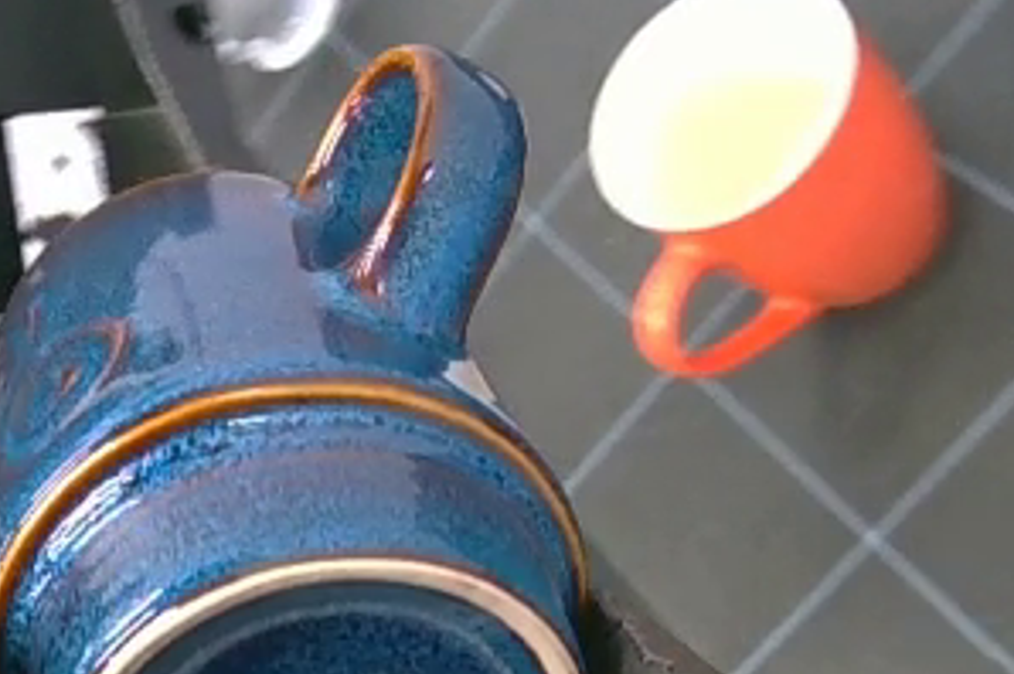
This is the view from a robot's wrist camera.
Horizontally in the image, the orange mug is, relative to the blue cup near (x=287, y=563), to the right.
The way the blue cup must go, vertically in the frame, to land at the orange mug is up.
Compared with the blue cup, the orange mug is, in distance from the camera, farther.
